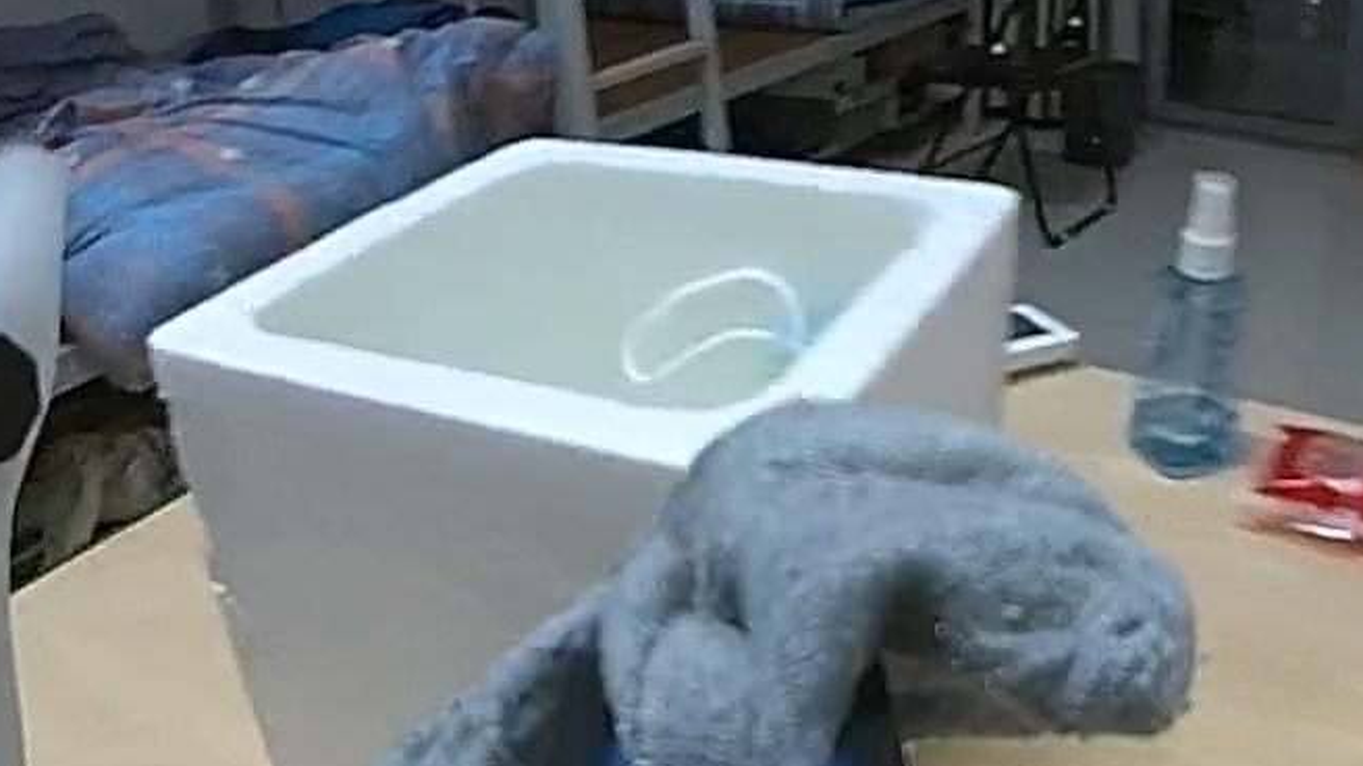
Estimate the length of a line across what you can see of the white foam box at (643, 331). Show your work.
Physical size ≈ 22.4 cm
Edges: (222, 604), (885, 175)
Size in the image = sqrt((885 - 222)^2 + (604 - 175)^2) = 790 px
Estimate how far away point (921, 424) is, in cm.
13.7
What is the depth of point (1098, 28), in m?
3.497
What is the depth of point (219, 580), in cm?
31.9
